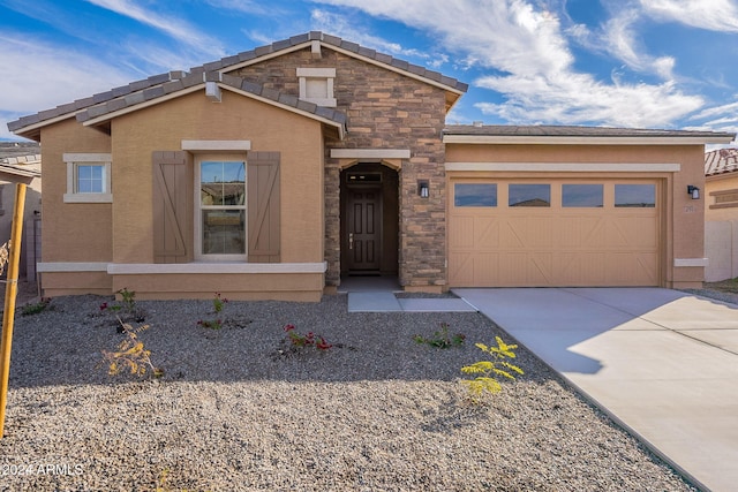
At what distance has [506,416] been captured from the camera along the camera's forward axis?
283 cm

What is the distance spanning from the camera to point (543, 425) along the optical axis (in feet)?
8.87

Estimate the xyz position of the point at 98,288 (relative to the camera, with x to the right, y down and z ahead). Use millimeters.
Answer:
(-5342, 843, 7156)

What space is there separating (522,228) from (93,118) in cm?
878

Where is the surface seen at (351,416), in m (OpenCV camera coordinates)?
(-0.14, 1.31, 2.79)

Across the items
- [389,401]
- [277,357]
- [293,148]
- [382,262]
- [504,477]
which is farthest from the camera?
[382,262]

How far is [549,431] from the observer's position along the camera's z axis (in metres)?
2.63

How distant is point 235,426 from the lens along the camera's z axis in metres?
2.62

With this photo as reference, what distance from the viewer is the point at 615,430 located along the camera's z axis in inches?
104

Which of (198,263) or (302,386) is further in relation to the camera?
(198,263)

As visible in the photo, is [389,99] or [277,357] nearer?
[277,357]

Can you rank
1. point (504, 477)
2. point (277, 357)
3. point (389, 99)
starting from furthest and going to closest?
1. point (389, 99)
2. point (277, 357)
3. point (504, 477)

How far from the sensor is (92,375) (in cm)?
351

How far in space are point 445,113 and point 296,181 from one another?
3.82 m

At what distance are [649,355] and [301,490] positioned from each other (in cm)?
412

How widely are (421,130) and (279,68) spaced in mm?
3332

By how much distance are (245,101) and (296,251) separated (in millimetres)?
2824

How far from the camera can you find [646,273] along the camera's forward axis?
28.0 ft

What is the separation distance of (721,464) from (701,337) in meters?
3.37

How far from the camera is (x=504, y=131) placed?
8336mm

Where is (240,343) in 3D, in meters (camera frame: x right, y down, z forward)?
(-1.56, 1.19, 4.39)

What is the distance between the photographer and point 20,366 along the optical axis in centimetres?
371

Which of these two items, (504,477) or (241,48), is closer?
(504,477)
